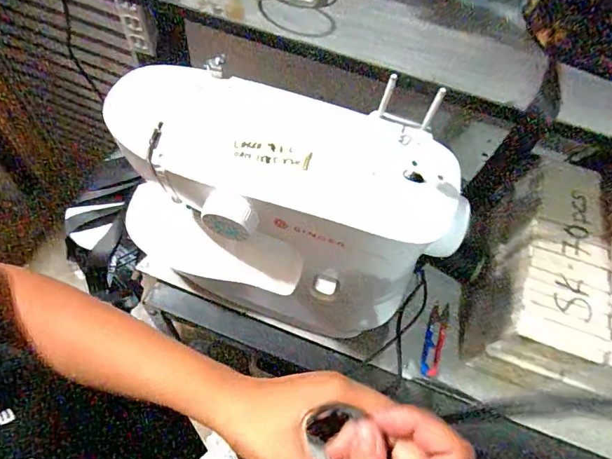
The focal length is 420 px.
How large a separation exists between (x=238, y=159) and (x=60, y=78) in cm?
43.7

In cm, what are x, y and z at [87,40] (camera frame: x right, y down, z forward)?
(-25.1, -21.7, 47.0)

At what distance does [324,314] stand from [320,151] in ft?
0.723

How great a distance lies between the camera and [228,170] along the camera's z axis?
0.352 m

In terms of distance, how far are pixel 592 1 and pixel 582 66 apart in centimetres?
5.6

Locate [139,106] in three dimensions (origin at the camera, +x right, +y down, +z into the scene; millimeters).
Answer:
(-150, -111, 371)

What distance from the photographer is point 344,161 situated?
35.7 centimetres

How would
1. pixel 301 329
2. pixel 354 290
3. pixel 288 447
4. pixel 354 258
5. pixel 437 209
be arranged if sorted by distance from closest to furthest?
pixel 288 447 → pixel 437 209 → pixel 354 258 → pixel 354 290 → pixel 301 329

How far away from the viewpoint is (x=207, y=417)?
0.294m

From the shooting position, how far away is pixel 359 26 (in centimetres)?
40.4

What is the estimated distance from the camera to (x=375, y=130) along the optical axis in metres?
0.379

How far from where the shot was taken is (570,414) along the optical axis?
515 millimetres

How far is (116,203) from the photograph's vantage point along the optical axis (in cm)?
61.6

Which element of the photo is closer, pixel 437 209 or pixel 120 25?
pixel 437 209

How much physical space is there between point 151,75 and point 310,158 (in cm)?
17.7

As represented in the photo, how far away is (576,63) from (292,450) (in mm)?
415

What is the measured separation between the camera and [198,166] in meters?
0.354

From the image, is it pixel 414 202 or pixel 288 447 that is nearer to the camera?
pixel 288 447

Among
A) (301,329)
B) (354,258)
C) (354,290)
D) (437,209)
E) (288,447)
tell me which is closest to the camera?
(288,447)

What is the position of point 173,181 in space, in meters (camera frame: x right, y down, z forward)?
(-0.119, -0.043, 0.372)

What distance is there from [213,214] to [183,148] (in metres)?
0.066

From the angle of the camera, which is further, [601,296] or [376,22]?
[601,296]

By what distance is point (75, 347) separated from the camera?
30.7 cm
